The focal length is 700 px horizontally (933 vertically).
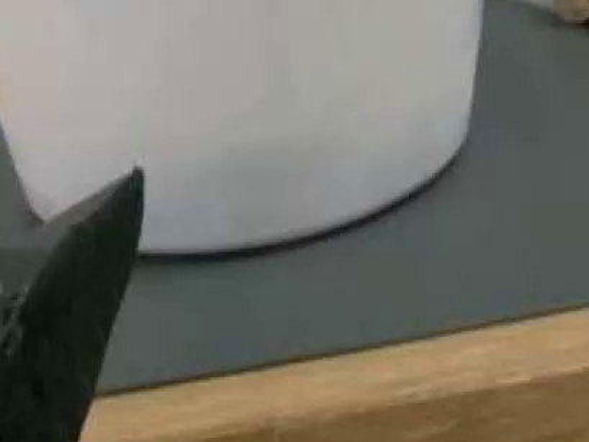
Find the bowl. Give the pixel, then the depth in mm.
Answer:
[219, 32], 202 mm

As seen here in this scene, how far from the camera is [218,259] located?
24.2cm

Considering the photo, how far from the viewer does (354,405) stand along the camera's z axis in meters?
0.19

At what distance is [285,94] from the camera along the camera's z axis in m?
0.21

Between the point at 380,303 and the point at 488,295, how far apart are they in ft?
0.11

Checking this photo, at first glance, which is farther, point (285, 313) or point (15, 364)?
point (285, 313)

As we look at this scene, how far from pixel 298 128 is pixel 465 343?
0.07m

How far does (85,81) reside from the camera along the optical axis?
0.708ft

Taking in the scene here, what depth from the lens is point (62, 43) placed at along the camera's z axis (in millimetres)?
212

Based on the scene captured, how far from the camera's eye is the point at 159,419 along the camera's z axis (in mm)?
193

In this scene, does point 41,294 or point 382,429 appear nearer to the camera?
point 41,294

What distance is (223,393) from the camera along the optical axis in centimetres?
19.5

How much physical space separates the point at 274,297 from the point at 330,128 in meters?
0.04

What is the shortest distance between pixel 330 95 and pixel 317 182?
0.93 inches

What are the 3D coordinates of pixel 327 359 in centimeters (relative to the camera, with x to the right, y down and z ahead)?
(1.0, 2.9, 19.9)

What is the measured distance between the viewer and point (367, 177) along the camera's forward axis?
237mm

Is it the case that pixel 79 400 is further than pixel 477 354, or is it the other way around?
pixel 477 354

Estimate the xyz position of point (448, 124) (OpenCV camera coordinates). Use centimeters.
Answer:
(5.8, -2.7, 25.9)
